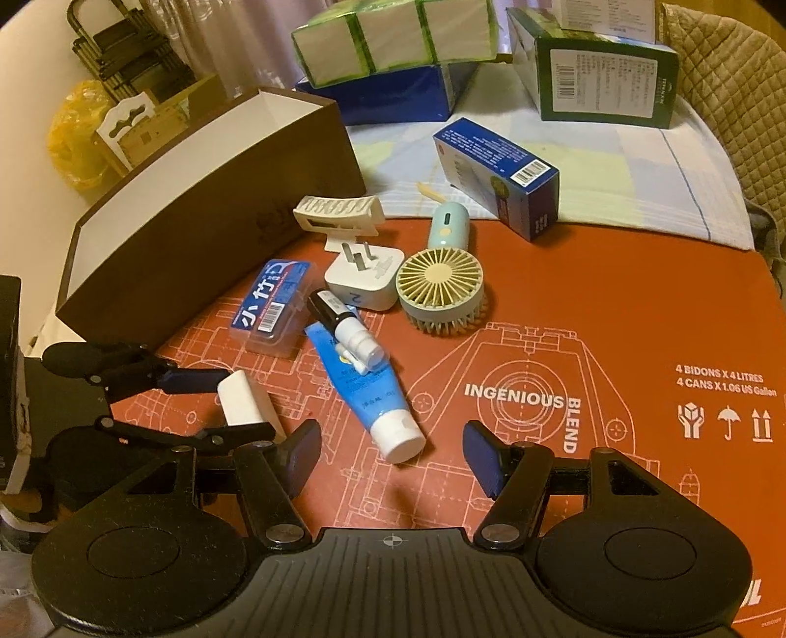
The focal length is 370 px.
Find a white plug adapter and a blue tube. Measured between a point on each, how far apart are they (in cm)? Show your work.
White plug adapter: at (361, 275), depth ~ 28.1 cm
Blue tube: at (375, 397), depth ~ 22.8 cm
Gap across the image ~ 8.7 cm
Depth gap = 28.1 - 22.8 = 5.3 cm
Distance = sqrt(gap across the image**2 + depth gap**2) = sqrt(8.7**2 + 5.3**2) = 10.2 cm
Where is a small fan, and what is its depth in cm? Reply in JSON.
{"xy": [440, 282], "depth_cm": 25.0}
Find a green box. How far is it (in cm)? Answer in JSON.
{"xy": [579, 76], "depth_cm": 32.3}
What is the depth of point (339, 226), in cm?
32.7
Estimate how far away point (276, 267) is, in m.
0.31
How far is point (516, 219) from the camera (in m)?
0.29
